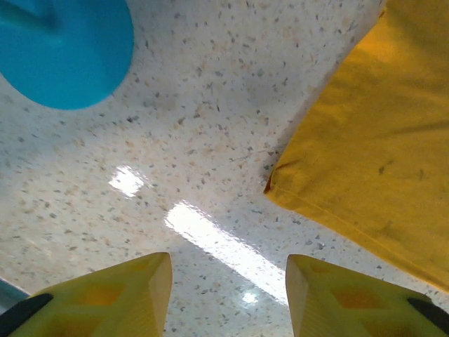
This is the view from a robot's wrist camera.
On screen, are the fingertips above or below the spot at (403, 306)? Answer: Above.
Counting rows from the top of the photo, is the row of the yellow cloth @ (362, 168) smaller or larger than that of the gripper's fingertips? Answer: Smaller.
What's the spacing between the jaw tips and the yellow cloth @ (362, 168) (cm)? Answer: Approx. 10.0 cm.
